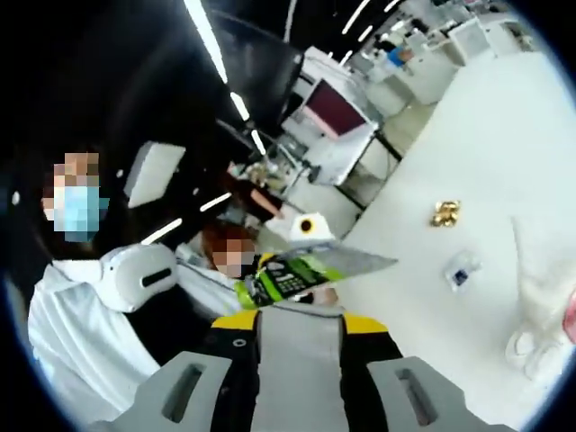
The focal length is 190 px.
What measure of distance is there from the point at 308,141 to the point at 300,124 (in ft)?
1.530

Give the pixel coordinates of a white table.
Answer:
(504,180)

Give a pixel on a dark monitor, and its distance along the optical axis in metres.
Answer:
[337,110], 0.590 metres

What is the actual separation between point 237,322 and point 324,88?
0.675m

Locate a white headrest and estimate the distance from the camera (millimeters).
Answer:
[142, 275], 171 millimeters

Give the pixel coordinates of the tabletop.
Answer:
(468,171)

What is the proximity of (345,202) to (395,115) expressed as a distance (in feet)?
7.481

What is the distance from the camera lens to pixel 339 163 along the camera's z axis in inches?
25.17

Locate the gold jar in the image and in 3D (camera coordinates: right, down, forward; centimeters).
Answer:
(445,212), at (27.9, -2.4, 29.1)

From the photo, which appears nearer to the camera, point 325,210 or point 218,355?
point 218,355

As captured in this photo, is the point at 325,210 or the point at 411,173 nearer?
the point at 411,173

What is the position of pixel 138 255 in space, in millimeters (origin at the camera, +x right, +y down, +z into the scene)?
(-204, 38, 174)

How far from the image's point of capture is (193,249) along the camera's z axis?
13.075 ft

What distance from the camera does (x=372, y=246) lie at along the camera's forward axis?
445mm

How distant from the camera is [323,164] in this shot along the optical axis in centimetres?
83.4

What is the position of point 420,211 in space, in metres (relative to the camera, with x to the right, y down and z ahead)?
(0.262, -0.029, 0.356)

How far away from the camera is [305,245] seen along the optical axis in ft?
1.066

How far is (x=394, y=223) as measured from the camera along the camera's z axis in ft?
1.371

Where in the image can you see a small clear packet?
(462, 273)

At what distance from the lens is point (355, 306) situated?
0.365 metres

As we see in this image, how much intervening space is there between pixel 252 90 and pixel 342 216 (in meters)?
1.559

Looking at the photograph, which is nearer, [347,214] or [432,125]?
[432,125]

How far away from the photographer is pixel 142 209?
2.527 meters
